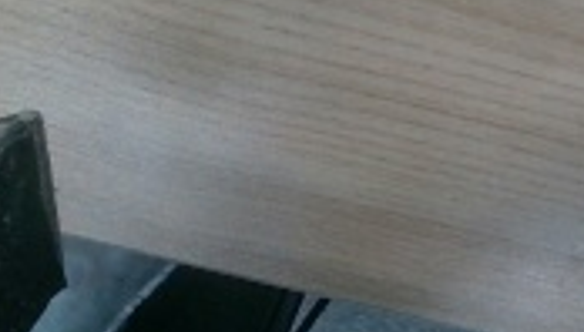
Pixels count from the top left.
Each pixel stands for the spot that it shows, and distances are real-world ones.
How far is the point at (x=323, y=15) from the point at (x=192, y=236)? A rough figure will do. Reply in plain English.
About 2 in apart.
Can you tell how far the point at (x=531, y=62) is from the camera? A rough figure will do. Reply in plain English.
Depth: 4 in.
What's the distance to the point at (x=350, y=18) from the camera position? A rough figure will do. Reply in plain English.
Roughly 5 in.
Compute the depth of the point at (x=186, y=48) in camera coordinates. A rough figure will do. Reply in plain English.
I'd say 5 in.
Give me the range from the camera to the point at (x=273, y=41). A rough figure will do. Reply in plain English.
It's roughly 5 in from the lens.
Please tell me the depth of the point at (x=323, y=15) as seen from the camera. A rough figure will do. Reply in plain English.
Maybe 5 in.
